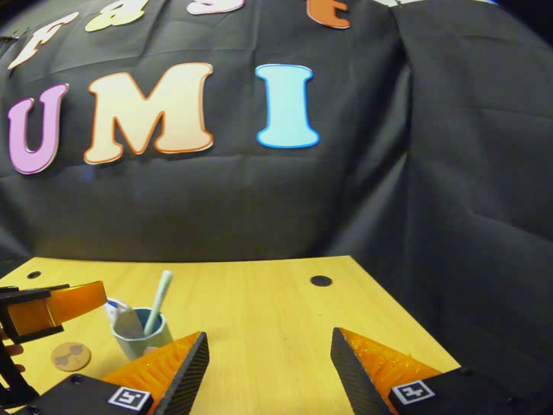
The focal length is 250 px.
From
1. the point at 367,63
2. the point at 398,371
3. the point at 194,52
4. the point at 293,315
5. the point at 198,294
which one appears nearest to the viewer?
the point at 398,371

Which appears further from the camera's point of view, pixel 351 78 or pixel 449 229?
pixel 351 78

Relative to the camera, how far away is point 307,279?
55.8 centimetres

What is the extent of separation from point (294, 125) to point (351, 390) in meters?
0.683

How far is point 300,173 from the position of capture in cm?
68.2

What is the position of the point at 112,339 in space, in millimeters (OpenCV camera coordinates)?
(-285, 250, 289)

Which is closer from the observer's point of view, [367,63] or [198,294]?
[198,294]

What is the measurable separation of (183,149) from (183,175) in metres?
0.082

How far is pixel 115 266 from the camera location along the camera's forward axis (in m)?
0.557

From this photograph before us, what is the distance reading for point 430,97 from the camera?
587 mm

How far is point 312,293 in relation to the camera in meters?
0.494

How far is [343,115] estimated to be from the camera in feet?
2.189

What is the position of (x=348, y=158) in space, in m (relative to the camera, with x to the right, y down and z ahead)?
(0.213, -0.168, 0.699)

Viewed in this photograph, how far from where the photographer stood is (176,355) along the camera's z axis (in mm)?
98

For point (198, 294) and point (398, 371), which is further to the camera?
point (198, 294)

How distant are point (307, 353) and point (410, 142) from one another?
760mm

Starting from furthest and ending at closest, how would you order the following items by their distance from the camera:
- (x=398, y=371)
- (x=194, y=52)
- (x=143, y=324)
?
(x=194, y=52) > (x=143, y=324) > (x=398, y=371)

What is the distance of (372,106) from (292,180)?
380 millimetres

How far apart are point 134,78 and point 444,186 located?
0.965m

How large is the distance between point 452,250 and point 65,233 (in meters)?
1.168

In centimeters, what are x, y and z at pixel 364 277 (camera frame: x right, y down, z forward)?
(22.2, 19.3, 55.9)

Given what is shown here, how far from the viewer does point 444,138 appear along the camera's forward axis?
56.9 centimetres

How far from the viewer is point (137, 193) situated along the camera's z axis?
59.9 centimetres
